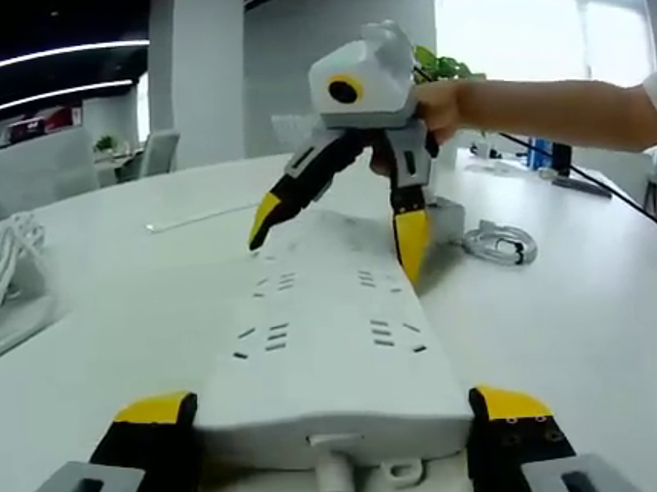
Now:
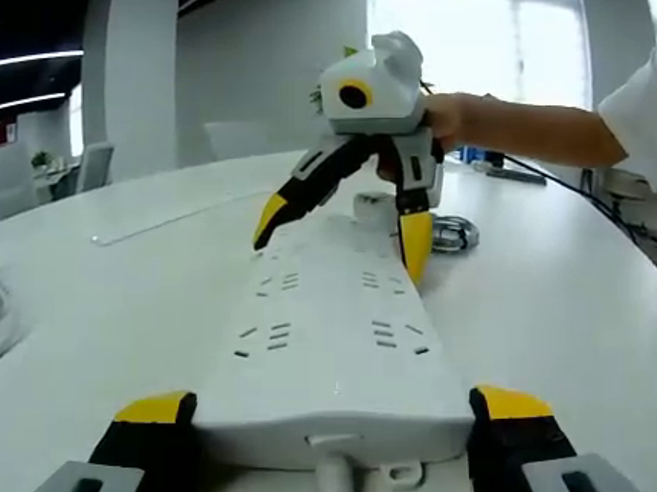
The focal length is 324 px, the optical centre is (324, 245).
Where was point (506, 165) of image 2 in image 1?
[572, 175]
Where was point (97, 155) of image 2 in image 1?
[160, 142]
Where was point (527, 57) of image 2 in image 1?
[595, 61]
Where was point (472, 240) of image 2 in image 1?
[529, 255]
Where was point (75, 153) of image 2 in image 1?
[142, 139]
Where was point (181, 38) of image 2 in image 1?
[248, 31]
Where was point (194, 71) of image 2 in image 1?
[263, 63]
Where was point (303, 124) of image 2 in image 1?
hidden
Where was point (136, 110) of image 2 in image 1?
[203, 100]
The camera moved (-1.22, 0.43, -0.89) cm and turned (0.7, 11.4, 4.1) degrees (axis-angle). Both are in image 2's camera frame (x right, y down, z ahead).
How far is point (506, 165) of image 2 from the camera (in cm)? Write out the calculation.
In image 1: (572, 175)
Lens distortion: too large to triangulate
Estimated depth ≈ 80.7 cm
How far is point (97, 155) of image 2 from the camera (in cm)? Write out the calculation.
In image 1: (160, 142)
Lens distortion: too large to triangulate
Estimated depth ≈ 122.9 cm
